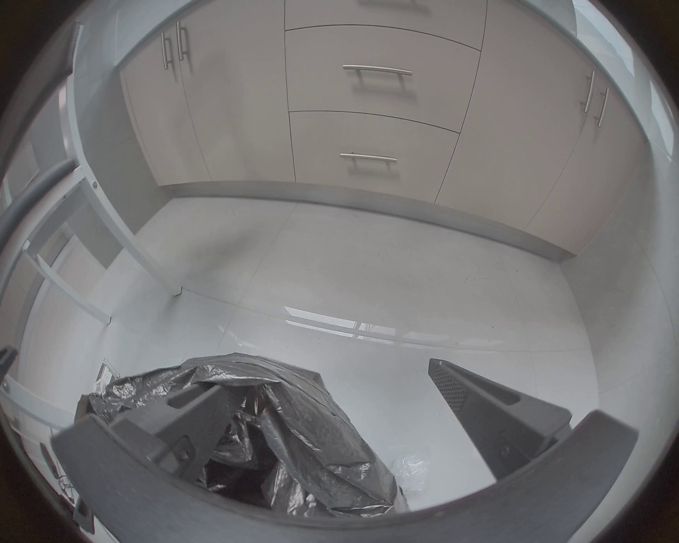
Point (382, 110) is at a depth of 351 mm.
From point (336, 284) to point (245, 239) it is 340 mm.
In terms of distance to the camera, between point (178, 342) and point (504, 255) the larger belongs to point (504, 255).
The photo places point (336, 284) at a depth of 462 mm.
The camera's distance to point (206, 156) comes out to 509 mm.
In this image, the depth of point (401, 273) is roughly 488 mm.
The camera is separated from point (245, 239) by 554 mm.
